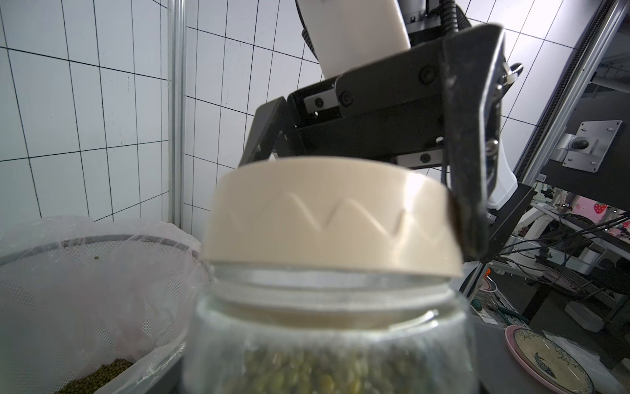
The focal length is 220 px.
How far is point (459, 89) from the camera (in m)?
0.07
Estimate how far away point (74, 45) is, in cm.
41.1
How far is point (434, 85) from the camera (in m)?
0.10
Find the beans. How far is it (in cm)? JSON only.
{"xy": [307, 368], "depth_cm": 4.2}
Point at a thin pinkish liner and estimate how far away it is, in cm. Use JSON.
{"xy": [101, 290], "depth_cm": 30.2}
